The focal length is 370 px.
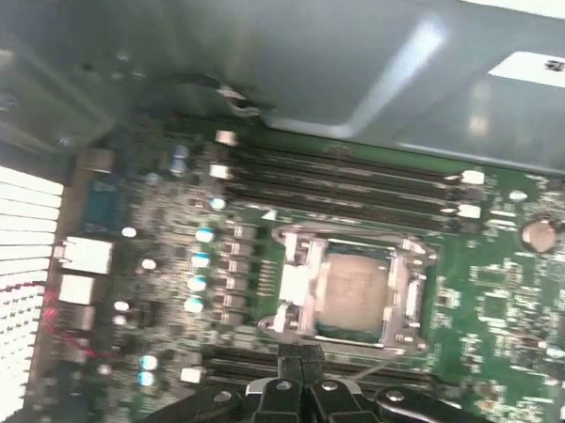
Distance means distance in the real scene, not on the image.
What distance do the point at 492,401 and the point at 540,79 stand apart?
0.650 feet

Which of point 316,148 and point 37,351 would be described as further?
point 316,148

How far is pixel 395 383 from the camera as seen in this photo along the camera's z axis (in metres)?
0.223

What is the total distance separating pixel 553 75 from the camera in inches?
5.22

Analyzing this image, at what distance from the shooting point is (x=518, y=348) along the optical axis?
23.5 centimetres

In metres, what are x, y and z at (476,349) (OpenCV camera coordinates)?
(0.123, 0.088, 0.234)

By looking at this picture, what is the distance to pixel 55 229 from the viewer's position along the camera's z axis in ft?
0.618

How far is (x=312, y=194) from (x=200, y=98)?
87 millimetres

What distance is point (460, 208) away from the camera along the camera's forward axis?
0.737ft

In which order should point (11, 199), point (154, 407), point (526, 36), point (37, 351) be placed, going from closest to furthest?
1. point (526, 36)
2. point (11, 199)
3. point (37, 351)
4. point (154, 407)

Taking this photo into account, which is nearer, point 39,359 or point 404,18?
point 404,18

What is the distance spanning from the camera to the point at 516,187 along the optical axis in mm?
245

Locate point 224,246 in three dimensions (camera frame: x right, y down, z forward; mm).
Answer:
(-35, 22, 227)

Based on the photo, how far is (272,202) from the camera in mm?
231

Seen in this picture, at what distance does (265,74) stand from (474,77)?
87 millimetres

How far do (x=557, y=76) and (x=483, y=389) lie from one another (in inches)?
7.54

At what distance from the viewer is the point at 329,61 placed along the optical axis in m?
0.153

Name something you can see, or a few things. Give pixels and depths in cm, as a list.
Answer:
- motherboard [504,306]: 23.8 cm
- grey metal panel [287,54]: 15.2 cm
- cpu [353,287]: 22.4 cm
- white label [537,69]: 13.0 cm
